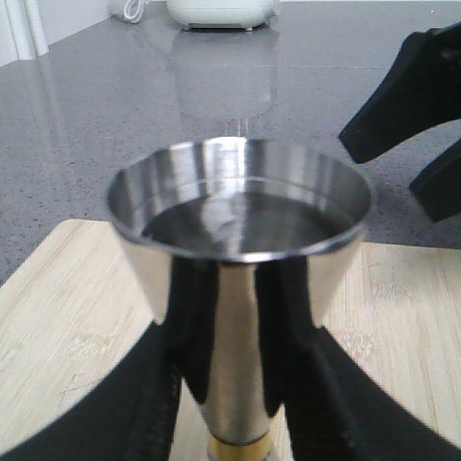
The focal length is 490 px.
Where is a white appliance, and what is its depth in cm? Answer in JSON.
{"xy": [198, 5], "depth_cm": 89.3}
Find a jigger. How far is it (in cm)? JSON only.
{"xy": [241, 230], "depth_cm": 10.6}
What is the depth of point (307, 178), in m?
0.101
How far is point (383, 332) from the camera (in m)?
0.233
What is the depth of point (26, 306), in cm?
25.6
